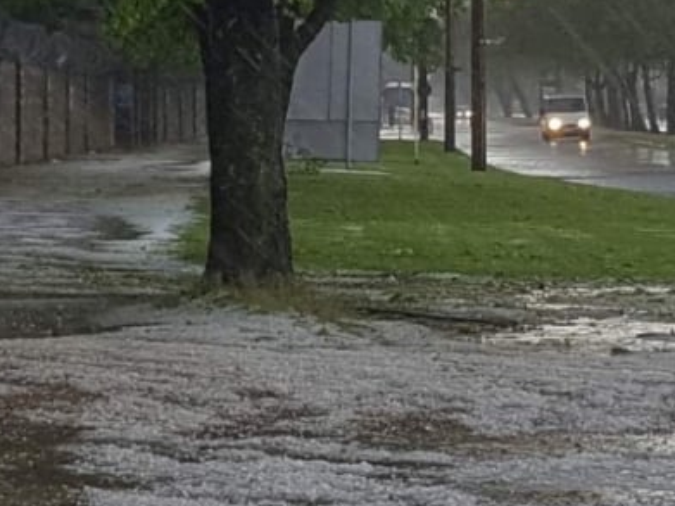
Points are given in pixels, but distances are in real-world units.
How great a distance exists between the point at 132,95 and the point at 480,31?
964 inches

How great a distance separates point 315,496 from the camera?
8.70 metres

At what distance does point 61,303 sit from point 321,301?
210cm

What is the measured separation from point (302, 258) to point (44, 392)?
32.9ft

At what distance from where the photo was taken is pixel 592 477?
30.4ft

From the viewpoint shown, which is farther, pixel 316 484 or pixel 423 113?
pixel 423 113

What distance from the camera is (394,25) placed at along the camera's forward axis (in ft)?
149

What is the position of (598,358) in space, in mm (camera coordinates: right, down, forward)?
(1594, 647, 13434)

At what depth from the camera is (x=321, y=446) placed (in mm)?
9922

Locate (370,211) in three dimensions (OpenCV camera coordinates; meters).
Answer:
(0.45, -0.56, 29.91)

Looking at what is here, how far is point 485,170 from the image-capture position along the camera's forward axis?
158 feet

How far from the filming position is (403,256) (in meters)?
21.6

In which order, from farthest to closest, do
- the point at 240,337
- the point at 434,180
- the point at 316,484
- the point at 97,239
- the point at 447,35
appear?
the point at 447,35 > the point at 434,180 > the point at 97,239 > the point at 240,337 > the point at 316,484

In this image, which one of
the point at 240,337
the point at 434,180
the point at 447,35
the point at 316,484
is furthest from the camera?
the point at 447,35

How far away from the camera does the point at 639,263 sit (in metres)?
21.4

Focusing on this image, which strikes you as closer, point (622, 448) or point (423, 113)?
point (622, 448)

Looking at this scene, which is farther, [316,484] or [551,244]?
[551,244]

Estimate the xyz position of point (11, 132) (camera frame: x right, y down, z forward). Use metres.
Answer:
(-7.06, -2.62, 46.98)

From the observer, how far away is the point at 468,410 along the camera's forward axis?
1114cm

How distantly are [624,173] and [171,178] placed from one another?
13082 millimetres

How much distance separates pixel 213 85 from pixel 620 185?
27.8 m

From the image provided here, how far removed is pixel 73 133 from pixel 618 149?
2218cm

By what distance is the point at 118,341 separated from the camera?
13348 mm
